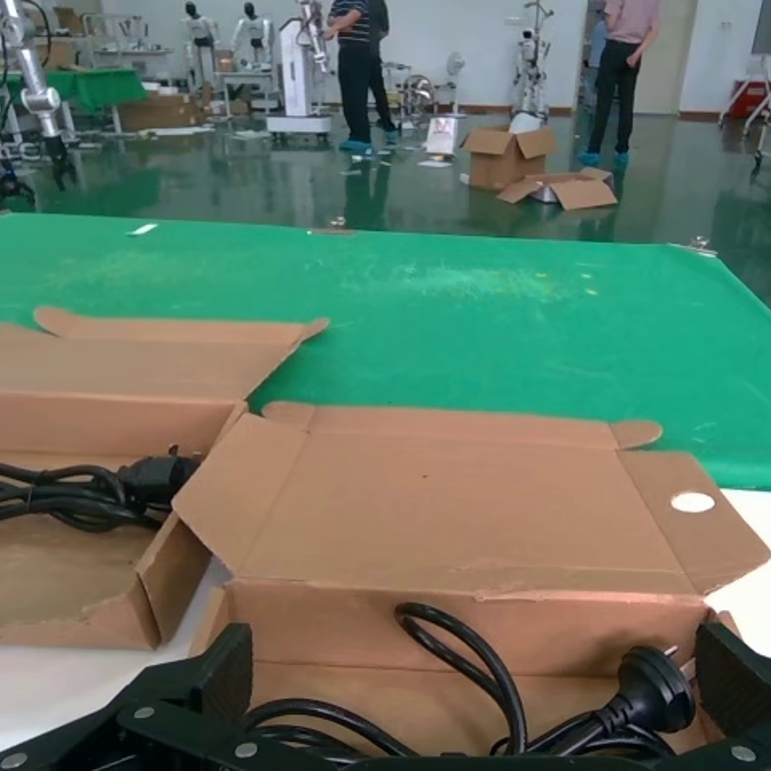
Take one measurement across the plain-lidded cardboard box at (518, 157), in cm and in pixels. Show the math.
Actual span ≈ 45.8 cm
Opposite edges: (471, 157), (546, 157)
Apparent span = 546 − 471 = 75 px
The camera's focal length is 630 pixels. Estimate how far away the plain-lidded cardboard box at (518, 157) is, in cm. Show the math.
Depth = focal length × actual span / apparent span = 630 × 45.8 / 75 = 384.7 cm
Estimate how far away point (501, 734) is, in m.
0.30
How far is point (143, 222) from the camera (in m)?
1.00
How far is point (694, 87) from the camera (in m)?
5.98
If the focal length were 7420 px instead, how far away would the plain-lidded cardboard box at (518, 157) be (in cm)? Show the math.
Depth = focal length × actual span / apparent span = 7420 × 45.8 / 75 = 4531.1 cm
